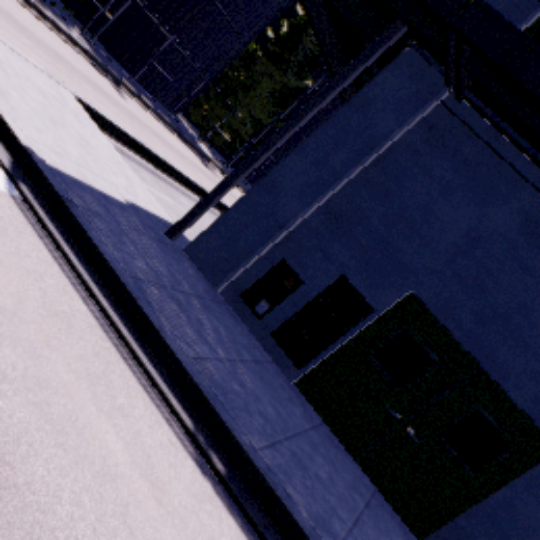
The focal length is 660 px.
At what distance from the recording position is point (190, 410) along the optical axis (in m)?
6.95

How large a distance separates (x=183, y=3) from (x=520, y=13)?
93.9 ft

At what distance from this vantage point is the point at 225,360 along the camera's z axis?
881cm

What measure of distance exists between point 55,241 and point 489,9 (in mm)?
5614

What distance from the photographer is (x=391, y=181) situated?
37.5 ft

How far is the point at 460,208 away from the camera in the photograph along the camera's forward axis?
11.1 meters

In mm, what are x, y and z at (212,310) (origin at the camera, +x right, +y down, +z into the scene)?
(-970, 642, 10344)

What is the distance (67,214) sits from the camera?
25.3 feet

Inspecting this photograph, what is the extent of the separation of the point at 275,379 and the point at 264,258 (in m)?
2.24

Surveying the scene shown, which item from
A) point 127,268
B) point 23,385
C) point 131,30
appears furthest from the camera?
point 131,30

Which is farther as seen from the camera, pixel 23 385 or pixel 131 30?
pixel 131 30

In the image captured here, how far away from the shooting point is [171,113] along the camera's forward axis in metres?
38.8

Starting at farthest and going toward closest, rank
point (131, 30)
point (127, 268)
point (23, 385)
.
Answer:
point (131, 30) → point (127, 268) → point (23, 385)

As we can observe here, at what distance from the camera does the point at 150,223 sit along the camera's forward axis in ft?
36.7

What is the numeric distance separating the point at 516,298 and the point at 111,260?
246 inches

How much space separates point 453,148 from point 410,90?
1.15 metres

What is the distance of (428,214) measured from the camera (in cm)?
1122

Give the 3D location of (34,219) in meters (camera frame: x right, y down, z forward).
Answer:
(-2.74, -0.58, 7.28)

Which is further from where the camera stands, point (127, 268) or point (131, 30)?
point (131, 30)

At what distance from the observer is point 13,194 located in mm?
7275

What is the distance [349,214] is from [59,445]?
784cm

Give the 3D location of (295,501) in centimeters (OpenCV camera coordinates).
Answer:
(20, 243, 710)
